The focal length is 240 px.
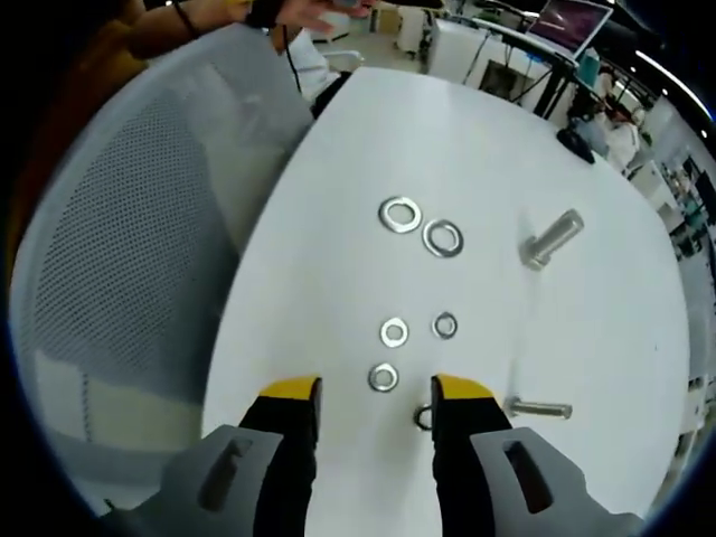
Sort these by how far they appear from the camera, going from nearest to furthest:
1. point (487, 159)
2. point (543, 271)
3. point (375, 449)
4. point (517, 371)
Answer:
point (375, 449) → point (517, 371) → point (543, 271) → point (487, 159)

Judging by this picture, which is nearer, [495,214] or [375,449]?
[375,449]

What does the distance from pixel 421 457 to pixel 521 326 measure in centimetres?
12.1

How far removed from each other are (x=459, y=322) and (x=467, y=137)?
0.232 meters

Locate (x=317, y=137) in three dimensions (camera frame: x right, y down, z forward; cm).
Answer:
(-5.5, -15.0, 22.6)

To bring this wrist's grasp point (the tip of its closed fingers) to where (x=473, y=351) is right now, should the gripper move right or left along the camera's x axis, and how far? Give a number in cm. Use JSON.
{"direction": "right", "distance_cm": 6.9}

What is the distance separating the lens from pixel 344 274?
0.164 metres

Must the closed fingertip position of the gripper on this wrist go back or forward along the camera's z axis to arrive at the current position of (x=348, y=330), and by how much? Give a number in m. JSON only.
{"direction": "forward", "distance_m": 0.024}

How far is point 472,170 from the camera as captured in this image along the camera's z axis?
0.712 ft

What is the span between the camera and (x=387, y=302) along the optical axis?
158 mm

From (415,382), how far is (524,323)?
0.323ft

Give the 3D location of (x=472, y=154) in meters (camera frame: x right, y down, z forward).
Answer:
(0.120, -0.136, 0.229)

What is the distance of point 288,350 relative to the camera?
0.142 m

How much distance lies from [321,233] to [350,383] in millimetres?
109

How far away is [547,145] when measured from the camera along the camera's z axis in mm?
272

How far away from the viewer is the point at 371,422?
0.415ft

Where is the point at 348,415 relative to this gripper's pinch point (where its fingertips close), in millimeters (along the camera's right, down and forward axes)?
(-16, 26, 2)

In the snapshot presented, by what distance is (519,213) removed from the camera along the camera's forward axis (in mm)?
199

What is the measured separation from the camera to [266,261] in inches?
6.53

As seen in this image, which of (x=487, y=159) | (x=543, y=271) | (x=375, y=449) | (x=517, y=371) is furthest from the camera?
(x=487, y=159)

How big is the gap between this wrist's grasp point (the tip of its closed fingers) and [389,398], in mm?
21

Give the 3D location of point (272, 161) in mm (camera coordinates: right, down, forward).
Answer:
(-100, -118, 216)

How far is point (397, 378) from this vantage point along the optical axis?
13.8 cm

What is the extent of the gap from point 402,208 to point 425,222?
2.2 cm

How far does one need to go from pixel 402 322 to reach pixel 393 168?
0.470ft

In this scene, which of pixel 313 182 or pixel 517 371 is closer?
pixel 517 371

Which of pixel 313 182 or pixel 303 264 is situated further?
pixel 313 182
